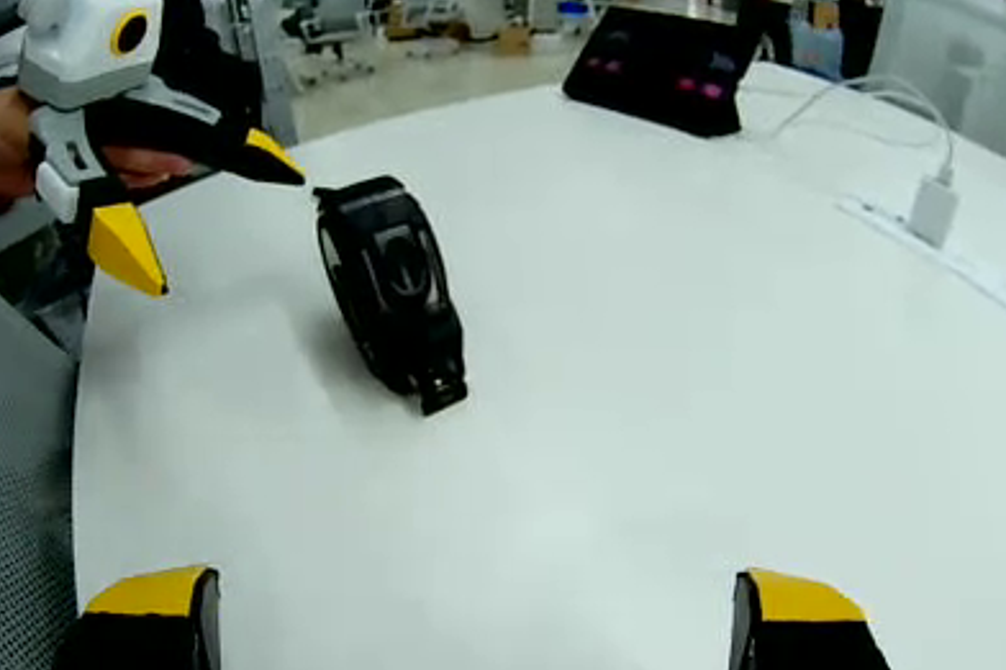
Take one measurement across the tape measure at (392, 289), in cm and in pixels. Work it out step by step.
True span ≈ 11.3 cm
Edge pixels: (357, 183), (433, 412)
Span in pixels = √((433 − 357)² + (412 − 183)²) = 241 px
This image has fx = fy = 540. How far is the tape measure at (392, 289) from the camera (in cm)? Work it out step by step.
Depth = focal length × true span / span in pixels = 540 × 11.3 / 241 = 25.3 cm
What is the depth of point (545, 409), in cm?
24.1
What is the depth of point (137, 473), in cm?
22.0
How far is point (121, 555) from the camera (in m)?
0.182
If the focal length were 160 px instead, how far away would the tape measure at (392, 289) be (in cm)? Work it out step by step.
Depth = focal length × true span / span in pixels = 160 × 11.3 / 241 = 7.5 cm
